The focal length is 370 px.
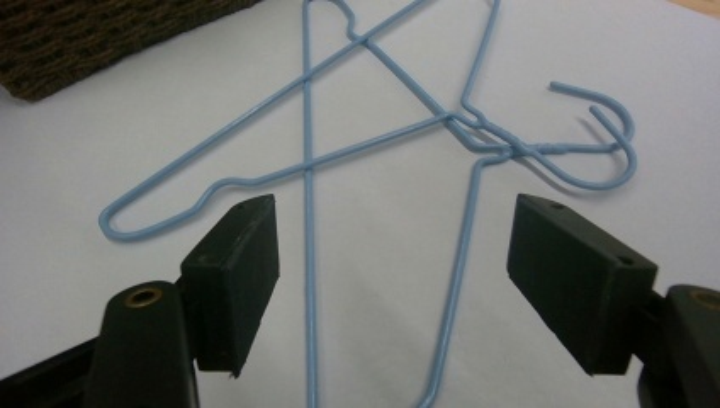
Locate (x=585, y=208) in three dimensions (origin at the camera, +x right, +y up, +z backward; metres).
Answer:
(0.122, -0.003, -0.198)

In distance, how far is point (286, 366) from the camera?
0.544ft

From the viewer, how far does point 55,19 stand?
25.0cm

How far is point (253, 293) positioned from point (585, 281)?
6.7cm

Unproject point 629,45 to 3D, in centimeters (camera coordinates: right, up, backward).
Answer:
(19.6, 11.5, -26.6)

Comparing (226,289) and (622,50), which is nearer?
(226,289)

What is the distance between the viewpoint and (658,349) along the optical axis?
0.062 m

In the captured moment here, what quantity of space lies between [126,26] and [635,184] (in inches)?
14.19

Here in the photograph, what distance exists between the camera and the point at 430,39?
285 mm

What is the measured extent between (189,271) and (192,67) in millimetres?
268

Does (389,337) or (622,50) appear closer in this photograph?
(389,337)

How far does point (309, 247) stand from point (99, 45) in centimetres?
23.4

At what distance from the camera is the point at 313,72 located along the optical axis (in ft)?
0.892

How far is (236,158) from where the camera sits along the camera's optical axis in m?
0.234

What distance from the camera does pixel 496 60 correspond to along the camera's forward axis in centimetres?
26.7

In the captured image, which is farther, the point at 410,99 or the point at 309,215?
the point at 410,99

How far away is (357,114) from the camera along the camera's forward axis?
0.812 feet
